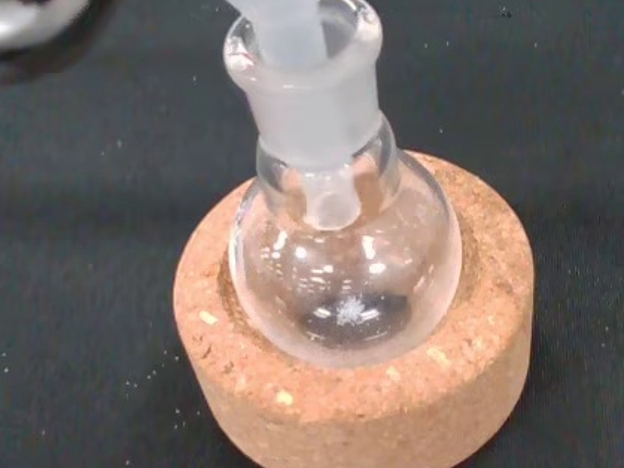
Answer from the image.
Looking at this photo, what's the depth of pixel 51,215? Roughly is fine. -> 27 cm
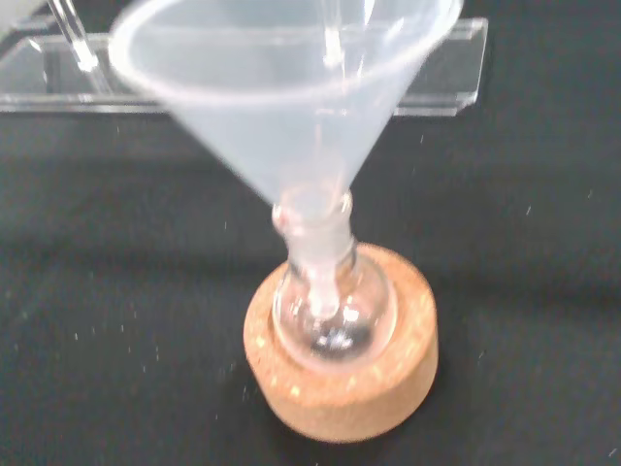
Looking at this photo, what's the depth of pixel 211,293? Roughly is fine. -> 30 cm
